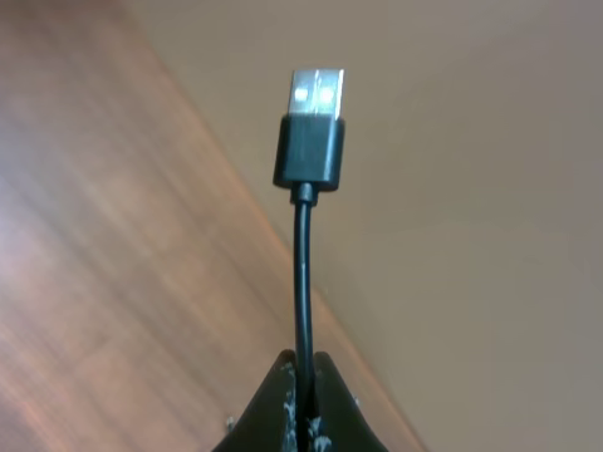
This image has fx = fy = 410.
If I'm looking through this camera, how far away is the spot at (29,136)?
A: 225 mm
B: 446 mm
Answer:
B
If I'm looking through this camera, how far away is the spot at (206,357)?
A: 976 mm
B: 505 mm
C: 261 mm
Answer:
B
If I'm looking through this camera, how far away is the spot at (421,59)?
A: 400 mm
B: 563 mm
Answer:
A
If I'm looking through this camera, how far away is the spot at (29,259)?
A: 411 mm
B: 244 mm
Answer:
A
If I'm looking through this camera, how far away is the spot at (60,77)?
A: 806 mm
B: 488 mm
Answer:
B
